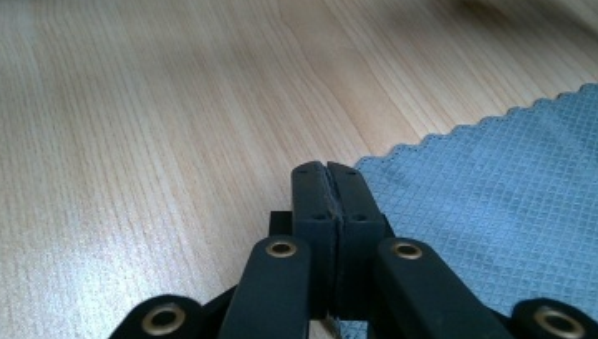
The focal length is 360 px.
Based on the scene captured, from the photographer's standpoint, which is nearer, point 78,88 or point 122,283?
point 122,283

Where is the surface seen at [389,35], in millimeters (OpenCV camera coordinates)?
(39, -57, 157)

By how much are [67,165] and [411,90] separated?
124 mm

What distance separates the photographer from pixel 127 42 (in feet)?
0.450

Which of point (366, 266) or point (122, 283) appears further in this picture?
point (122, 283)

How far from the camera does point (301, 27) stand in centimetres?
15.3

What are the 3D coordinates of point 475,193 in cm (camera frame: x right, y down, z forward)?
(6.1, 0.8, 12.4)

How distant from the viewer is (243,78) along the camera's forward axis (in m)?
0.136

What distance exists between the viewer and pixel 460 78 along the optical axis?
15.0 cm

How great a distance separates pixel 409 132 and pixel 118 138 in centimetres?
10.1

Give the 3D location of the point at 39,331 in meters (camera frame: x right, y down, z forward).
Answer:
(-0.066, 0.041, 0.089)

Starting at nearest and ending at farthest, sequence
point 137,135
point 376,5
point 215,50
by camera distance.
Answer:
point 137,135, point 215,50, point 376,5

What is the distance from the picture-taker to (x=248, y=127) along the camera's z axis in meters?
0.126

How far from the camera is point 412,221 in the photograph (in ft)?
0.373

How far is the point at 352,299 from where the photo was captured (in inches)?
3.06

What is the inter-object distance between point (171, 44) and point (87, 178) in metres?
0.061

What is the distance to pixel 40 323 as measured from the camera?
90 mm

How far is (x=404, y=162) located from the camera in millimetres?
127

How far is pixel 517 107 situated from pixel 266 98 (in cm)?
10.0

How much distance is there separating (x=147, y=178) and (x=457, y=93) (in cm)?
12.1

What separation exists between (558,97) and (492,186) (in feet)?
0.199

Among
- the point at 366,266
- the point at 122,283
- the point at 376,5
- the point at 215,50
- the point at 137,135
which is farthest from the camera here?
the point at 376,5

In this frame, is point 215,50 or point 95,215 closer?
point 95,215
